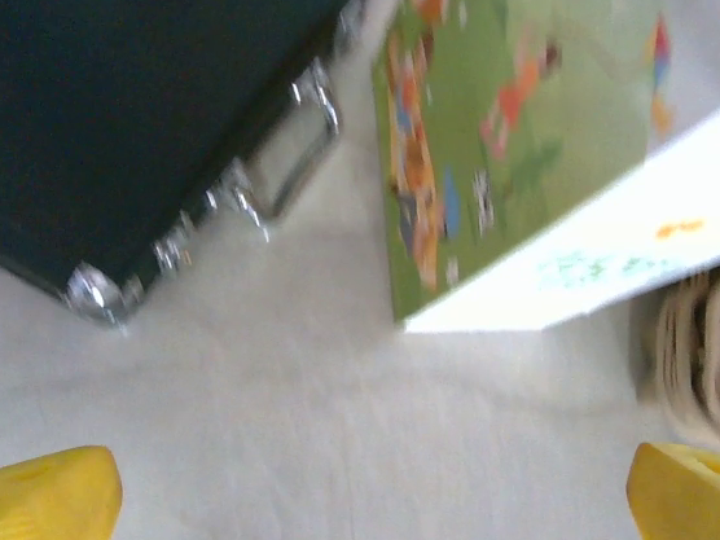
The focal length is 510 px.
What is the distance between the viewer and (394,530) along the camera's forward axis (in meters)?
0.29

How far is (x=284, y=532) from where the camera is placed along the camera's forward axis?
27.1 cm

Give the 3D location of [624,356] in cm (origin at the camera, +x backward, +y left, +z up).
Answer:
(-36.6, -19.4, -6.4)

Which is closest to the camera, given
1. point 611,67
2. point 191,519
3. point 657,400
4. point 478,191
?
point 611,67

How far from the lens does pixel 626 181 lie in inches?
6.06

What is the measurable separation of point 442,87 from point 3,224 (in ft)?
0.73

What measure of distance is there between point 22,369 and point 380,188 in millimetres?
239

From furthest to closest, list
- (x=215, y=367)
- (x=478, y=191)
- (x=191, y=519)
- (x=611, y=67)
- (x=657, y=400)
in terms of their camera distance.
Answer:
(x=657, y=400) → (x=215, y=367) → (x=191, y=519) → (x=478, y=191) → (x=611, y=67)

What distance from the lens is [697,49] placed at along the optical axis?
12.8 centimetres

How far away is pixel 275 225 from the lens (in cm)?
32.9

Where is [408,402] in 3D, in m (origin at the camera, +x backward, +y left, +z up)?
(-0.313, -0.030, -0.082)

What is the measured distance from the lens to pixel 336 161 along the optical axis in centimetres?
35.7

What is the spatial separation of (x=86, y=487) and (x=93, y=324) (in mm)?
222

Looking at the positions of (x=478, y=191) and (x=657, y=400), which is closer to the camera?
(x=478, y=191)

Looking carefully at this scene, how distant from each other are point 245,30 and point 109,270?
0.16m

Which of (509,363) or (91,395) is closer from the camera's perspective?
(91,395)

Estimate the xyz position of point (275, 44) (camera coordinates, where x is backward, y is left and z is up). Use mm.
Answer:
(-298, 49, 131)

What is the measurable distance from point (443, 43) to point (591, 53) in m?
0.12

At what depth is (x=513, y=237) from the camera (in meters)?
0.21

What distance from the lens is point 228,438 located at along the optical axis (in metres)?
0.28

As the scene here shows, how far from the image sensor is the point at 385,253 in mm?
344

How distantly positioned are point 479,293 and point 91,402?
0.21 m

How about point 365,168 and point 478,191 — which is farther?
point 365,168
